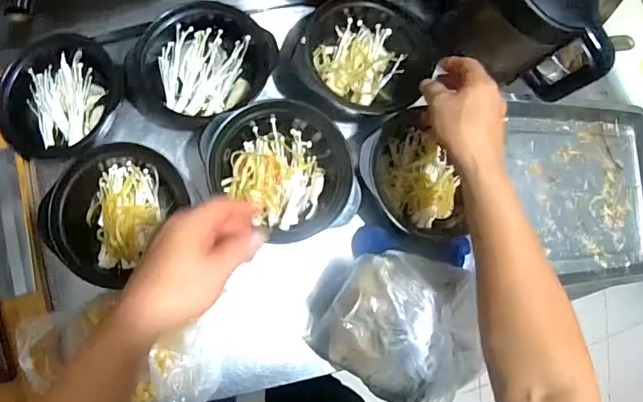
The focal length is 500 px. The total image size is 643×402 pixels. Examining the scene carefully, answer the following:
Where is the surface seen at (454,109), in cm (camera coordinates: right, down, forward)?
(13.3, -9.2, 47.4)

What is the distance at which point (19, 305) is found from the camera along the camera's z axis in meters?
0.544

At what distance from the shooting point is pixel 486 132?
0.462 meters

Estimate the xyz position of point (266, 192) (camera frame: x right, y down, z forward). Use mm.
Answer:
(-68, -10, 613)

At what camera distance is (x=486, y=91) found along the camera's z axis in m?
0.479

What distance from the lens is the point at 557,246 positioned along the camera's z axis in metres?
0.728

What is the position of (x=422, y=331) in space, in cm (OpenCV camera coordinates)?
(11.1, 13.8, 51.5)

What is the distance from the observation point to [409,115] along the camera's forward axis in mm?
662

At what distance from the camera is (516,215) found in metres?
0.436

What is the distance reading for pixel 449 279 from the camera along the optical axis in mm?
544

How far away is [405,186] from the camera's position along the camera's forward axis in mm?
645

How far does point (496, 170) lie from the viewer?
45.3 cm
